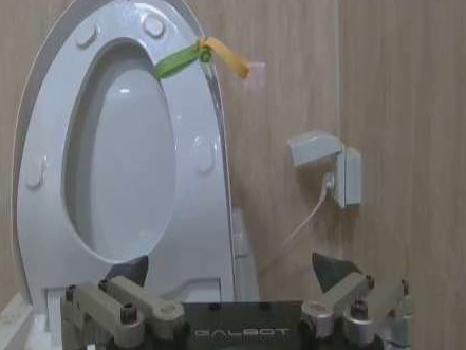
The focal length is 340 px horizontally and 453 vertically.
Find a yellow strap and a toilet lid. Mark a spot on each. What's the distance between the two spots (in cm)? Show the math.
Yellow strap: pixel (202, 43), depth: about 58.6 cm
Toilet lid: pixel (120, 171), depth: about 64.8 cm
Offset across the image: about 22.9 cm
Depth offset = 64.8 - 58.6 = 6.2 cm
Distance = sqrt(offset across the image^2 + depth offset^2) = sqrt(22.9^2 + 6.2^2) = 23.7 cm
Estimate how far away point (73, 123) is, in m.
0.610
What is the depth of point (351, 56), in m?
0.816
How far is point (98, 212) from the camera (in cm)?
64.3
